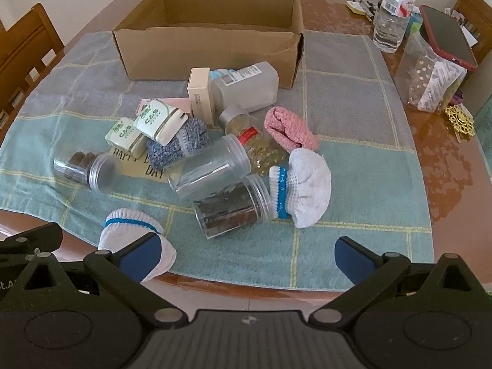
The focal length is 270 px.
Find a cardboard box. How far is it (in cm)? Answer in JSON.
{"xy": [228, 13], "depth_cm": 49.0}
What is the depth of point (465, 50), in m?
0.26
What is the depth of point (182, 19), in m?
0.51
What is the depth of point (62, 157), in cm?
31.3
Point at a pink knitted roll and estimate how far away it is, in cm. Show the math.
Location: (283, 124)
Opposite edges: (268, 110), (306, 148)
Apparent size = sqrt((306 - 268)^2 + (148 - 110)^2) = 54 px
True size ≈ 5.7 cm
Depth = focal length * true size / apparent size = 270 * 5.7 / 54 = 28.5 cm
